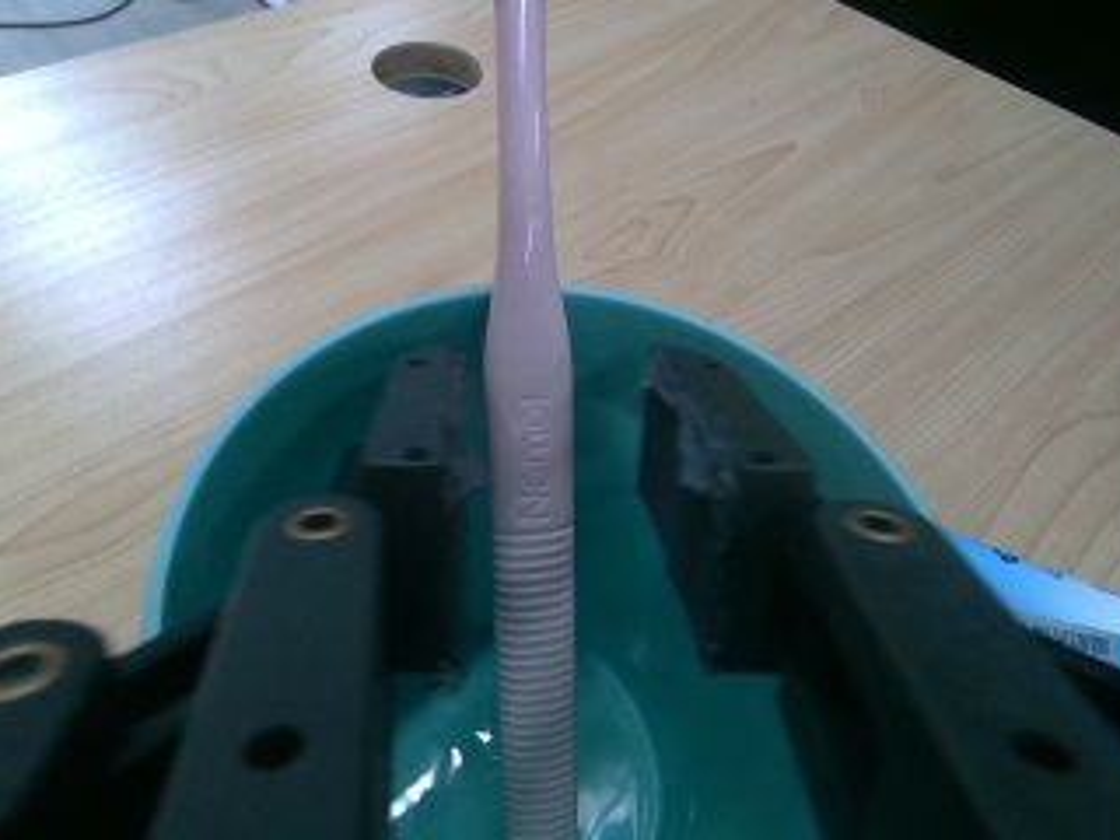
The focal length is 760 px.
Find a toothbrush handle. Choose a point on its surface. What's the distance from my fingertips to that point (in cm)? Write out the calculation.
Where the fingertips would meet: at (575, 433), depth ≈ 11.2 cm
Toothbrush handle: at (530, 435), depth ≈ 9.5 cm
Forward = object depth − fingertip depth = 9.5 − 11.2 = -1.7 cm
Right of the fingertips ≈ -0.7 cm
Down from the fingertips ≈ 0.0 cm
Total distance = √(forward² + right² + down²) = √((-1.7)² + (-0.7)² + 0.0²) = 1.8 cm
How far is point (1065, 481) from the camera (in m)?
0.227
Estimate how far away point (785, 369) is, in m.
0.095
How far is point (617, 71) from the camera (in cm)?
35.0
